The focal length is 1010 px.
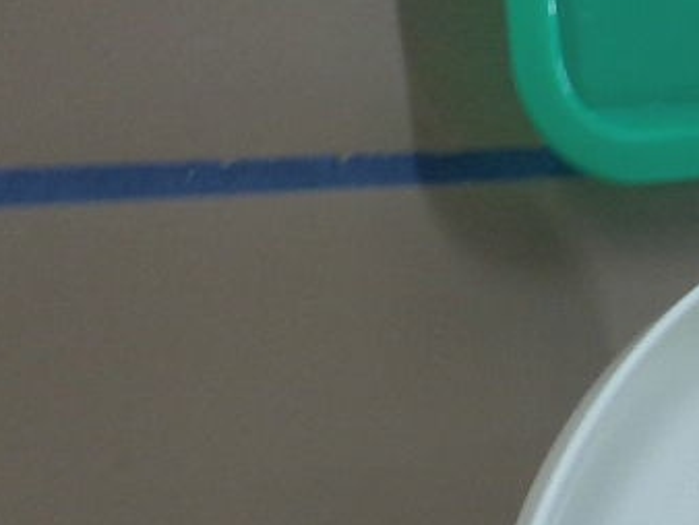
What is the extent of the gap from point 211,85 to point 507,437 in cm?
13.7

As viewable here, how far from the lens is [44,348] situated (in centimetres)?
29.1

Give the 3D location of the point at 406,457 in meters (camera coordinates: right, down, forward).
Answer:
(0.017, 0.058, 0.303)

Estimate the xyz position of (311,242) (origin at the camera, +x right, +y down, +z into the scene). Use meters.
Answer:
(-0.011, -0.006, 0.304)

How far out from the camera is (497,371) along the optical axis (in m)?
0.310

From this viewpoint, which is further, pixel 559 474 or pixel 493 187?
pixel 493 187

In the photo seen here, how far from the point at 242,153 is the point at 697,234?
0.150 metres

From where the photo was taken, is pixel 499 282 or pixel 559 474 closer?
pixel 559 474

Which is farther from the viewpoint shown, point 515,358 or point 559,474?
point 515,358

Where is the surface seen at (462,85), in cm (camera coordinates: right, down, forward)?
(3.5, -5.5, 31.2)

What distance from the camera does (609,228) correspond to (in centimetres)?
32.0

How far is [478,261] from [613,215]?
4.8cm

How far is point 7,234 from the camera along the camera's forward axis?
290mm

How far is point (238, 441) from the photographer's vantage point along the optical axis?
0.295 metres

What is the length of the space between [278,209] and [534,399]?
98 mm

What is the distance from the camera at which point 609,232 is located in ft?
1.048

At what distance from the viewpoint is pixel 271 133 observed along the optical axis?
11.92 inches

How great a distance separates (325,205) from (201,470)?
0.083 m

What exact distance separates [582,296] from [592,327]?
0.011 metres

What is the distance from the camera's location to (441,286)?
0.310 m

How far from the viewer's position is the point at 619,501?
6.94 inches
